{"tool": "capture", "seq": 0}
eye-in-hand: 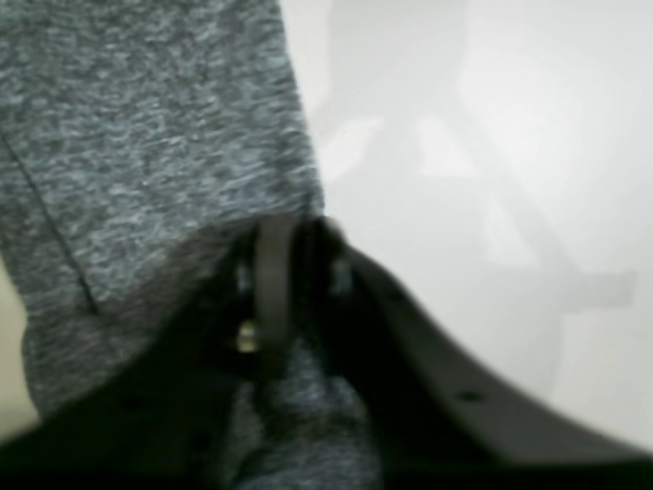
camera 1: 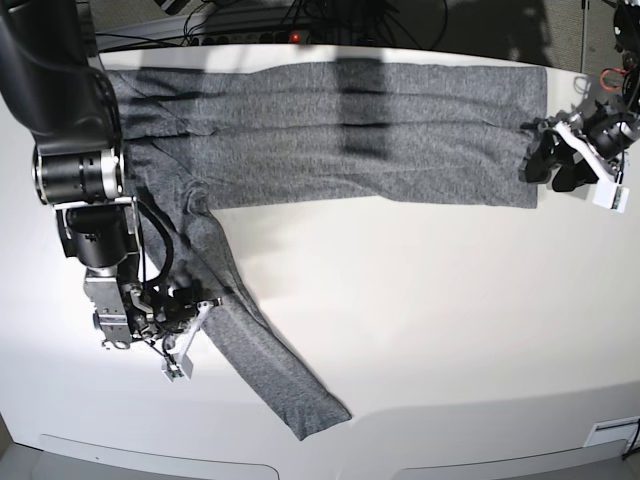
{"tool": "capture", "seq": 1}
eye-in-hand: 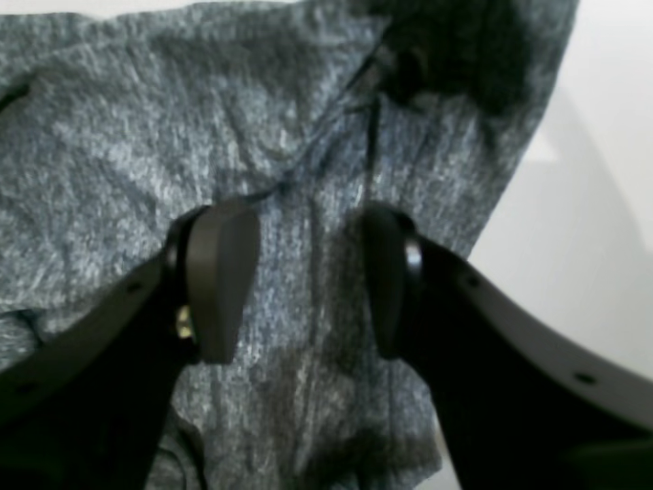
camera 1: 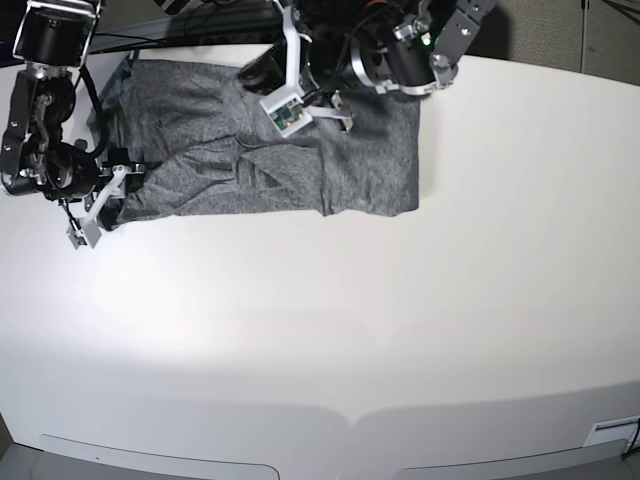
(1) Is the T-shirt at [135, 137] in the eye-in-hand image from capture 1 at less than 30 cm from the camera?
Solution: yes
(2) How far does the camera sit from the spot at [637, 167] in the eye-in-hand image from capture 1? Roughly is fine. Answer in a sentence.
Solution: That's 13 cm.
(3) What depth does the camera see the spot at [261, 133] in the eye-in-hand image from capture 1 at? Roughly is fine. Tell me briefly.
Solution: Somewhere near 11 cm.
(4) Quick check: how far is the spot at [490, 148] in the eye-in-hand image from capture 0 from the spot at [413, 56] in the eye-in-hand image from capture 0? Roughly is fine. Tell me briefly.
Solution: Estimated: 4 cm.
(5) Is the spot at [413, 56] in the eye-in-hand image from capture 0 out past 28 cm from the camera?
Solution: no
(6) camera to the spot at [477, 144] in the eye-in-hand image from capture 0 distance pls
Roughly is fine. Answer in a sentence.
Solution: That's 13 cm.
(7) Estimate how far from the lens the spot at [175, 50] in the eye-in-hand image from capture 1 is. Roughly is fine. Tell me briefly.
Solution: Close to 11 cm.
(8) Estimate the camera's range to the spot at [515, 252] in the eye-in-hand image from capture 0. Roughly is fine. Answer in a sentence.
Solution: The depth is 14 cm.
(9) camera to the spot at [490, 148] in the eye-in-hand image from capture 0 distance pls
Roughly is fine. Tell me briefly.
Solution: About 13 cm.
